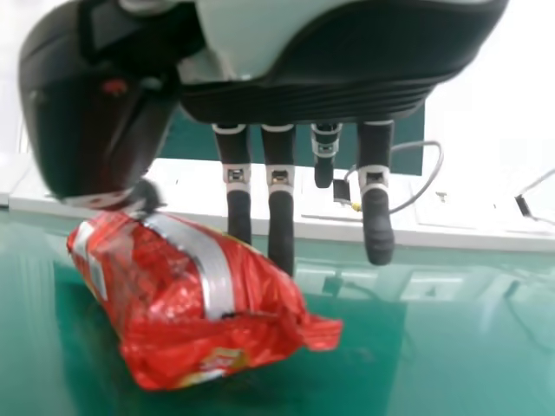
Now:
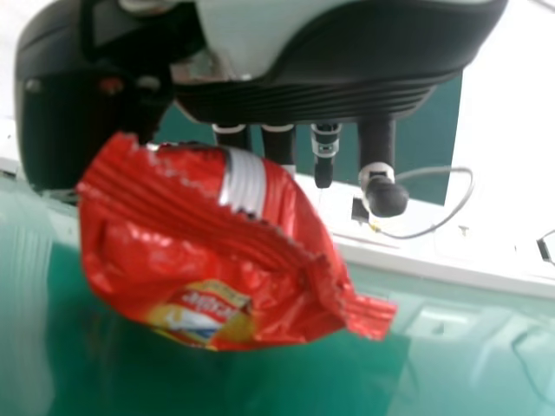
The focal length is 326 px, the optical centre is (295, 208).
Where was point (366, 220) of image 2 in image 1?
[348, 201]
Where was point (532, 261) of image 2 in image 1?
[512, 218]
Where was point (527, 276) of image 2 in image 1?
[509, 233]
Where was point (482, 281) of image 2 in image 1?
[465, 242]
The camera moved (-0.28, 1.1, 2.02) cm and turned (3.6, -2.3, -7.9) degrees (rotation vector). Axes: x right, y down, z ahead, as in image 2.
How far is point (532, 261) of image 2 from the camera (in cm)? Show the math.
Match in image 1: (512, 218)
Lens distortion: too large to triangulate
Depth ≈ 39.4 cm
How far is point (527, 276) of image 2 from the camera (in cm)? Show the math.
Match in image 1: (509, 233)
Lens distortion: too large to triangulate
Depth ≈ 37.2 cm
